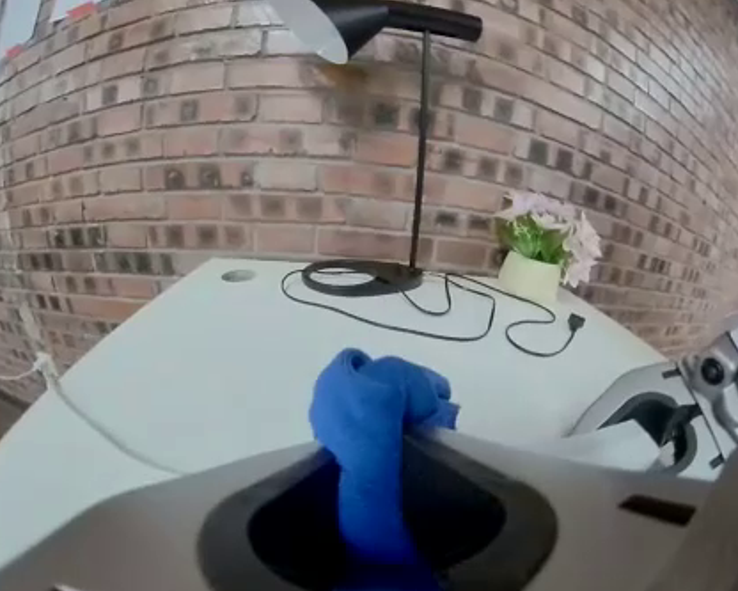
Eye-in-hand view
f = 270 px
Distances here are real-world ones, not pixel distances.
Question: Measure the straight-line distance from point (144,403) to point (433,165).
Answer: 54.1 centimeters

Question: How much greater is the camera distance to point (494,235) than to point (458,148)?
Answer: 7.7 centimeters

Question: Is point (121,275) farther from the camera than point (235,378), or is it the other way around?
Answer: Point (121,275)

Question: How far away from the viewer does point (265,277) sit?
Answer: 43.1 centimeters

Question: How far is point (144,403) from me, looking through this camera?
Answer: 16.8 centimeters

